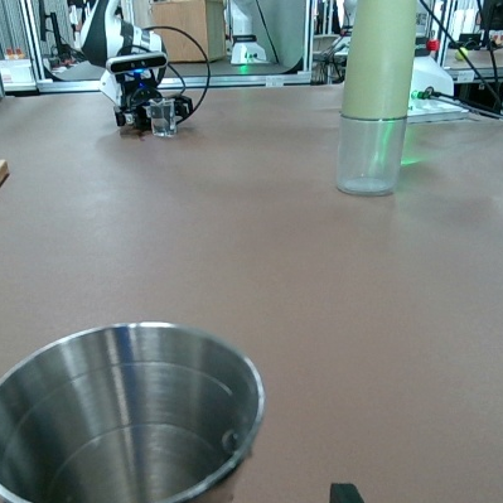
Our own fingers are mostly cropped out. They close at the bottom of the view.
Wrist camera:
(1) Is the jigger on the left or right of the gripper as seen in the photo?
Solution: Left.
(2) Compute the depth of the jigger in camera coordinates. Write numbers in words.
Solution: Fifteen centimetres.
(3) Please report the up or down distance, in the wrist camera image, between the gripper's pointing line and the jigger. Write numbers in words.
Solution: Two centimetres up.
